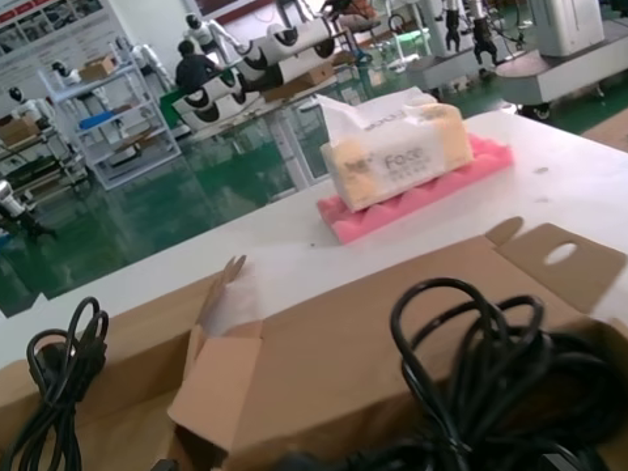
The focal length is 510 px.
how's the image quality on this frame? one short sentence It's a bit soft and blurry overall, though the room is well lit.
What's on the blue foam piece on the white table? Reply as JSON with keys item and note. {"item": "tissue pack", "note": "the foam piece is pink, not blue"}
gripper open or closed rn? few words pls Can't tell, gripper not clearly visible
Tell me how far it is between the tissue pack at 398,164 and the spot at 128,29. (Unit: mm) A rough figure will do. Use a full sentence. The direct distance between the tissue pack at 398,164 and the spot at 128,29 works out to 6168 millimeters.
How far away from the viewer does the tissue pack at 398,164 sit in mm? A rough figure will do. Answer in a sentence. The distance between the camera and the tissue pack at 398,164 comes out to 583 millimeters.
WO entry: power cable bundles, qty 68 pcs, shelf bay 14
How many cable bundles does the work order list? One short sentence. The work order lists 68 pcs of power cable bundles.
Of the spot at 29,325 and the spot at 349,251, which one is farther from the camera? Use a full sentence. Of the spot at 349,251 and the spot at 29,325, the more distant from the viewpoint is the spot at 29,325.
